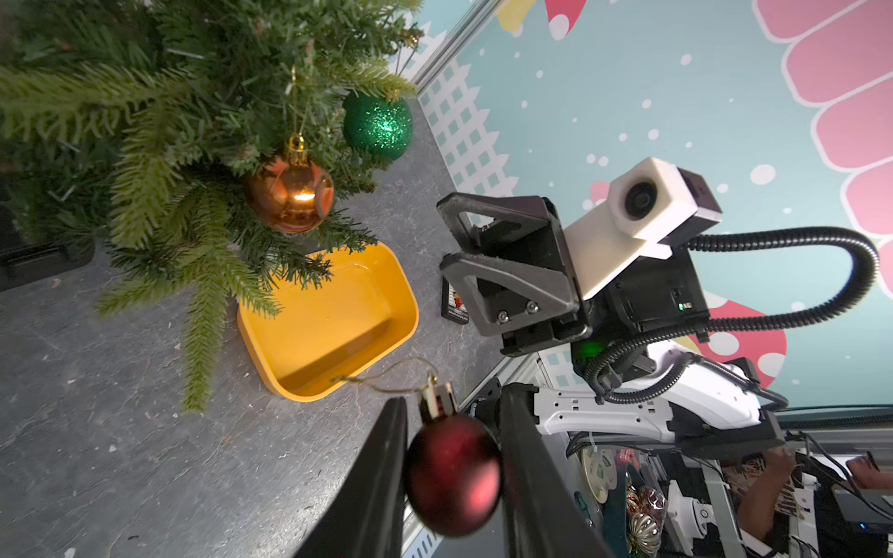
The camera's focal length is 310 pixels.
Suppose a radar at the camera lens pinged once. Would the echo off the tiny dark red bauble at pixel column 454, row 458 arrive before the echo off the amber-copper bauble at pixel column 293, row 190?
a. yes
b. no
a

Is the x-value of the tiny dark red bauble at pixel column 454, row 458 larger than that of the amber-copper bauble at pixel column 293, row 190 in the image?
a. no
b. yes
b

If the amber-copper bauble at pixel column 293, row 190 tows the tiny dark red bauble at pixel column 454, row 458 behind it, which way is the pair heading in the image, right or left?
a. right
b. left
b

If you convert top-origin pixel y to y-up coordinates using y' = height - y, which has the smaller y', the tiny dark red bauble at pixel column 454, row 458 or the glittery green round bauble at pixel column 376, row 121?
a. the glittery green round bauble
b. the tiny dark red bauble
b

